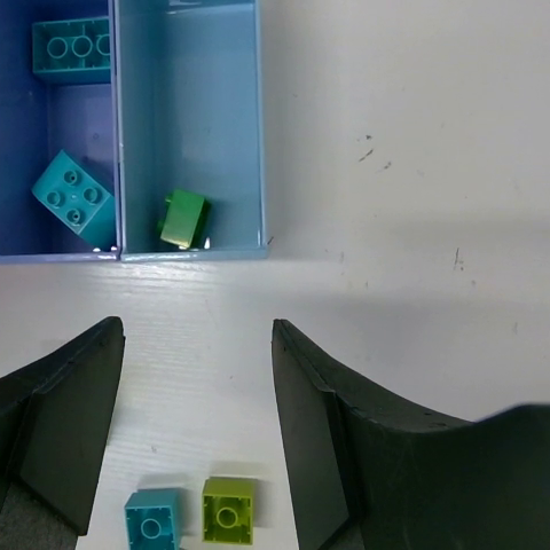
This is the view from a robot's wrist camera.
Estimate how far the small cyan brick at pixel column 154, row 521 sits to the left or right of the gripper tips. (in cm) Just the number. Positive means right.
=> -3.2
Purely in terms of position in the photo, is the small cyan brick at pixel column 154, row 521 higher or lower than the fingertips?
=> Lower.
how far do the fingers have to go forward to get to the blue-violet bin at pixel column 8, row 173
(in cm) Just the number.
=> 12.5
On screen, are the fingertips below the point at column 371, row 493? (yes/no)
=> No.
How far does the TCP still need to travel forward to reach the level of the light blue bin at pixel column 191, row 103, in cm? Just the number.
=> 19.2
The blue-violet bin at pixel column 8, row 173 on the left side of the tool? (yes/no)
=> Yes.
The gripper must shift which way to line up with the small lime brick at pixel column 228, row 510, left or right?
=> right
